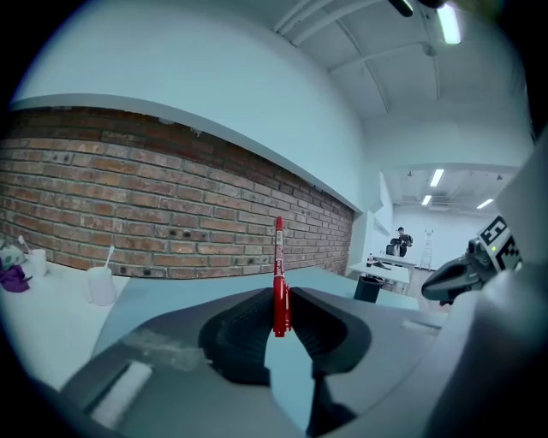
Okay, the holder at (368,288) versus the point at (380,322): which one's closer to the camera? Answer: the point at (380,322)
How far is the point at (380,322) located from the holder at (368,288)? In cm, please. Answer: 58.7 cm
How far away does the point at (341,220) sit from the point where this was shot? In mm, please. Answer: 1364 mm
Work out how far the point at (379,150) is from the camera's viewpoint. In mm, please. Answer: 1417 mm
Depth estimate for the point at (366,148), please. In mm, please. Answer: 1566 mm
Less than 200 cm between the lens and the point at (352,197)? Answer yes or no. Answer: yes
